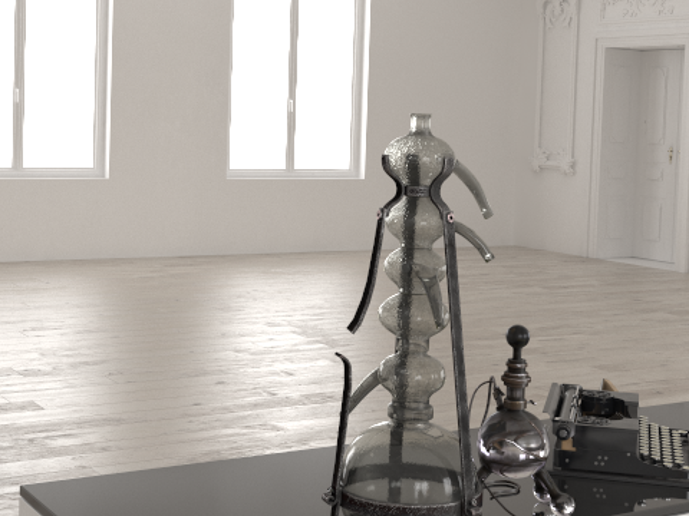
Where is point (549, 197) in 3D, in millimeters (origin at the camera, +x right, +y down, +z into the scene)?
(2461, -740, 15294)

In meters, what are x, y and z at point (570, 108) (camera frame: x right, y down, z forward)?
(2.65, -1.76, 14.83)

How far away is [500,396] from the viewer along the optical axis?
215cm

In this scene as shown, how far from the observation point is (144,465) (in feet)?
18.2

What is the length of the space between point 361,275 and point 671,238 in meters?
4.13

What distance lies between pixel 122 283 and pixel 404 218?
964cm

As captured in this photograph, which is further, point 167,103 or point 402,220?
point 167,103

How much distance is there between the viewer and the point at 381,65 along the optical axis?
1457 cm

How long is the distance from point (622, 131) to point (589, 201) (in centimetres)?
90

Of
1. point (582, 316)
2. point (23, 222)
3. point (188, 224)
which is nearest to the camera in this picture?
point (582, 316)

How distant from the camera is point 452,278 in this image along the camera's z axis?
183cm

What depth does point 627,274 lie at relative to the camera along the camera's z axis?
43.2 ft

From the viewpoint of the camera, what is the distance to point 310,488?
7.30 ft

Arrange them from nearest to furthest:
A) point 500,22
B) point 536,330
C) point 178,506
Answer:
point 178,506 < point 536,330 < point 500,22

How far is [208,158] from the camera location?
44.5 ft

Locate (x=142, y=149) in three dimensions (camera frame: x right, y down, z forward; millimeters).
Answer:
(-2100, -1131, 13137)

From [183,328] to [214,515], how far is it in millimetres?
6989

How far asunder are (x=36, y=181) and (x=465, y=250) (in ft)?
17.1

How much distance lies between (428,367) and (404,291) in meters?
0.12

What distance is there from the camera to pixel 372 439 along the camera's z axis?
6.13ft

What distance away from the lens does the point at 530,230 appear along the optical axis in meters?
15.6

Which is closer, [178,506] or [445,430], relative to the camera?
[445,430]
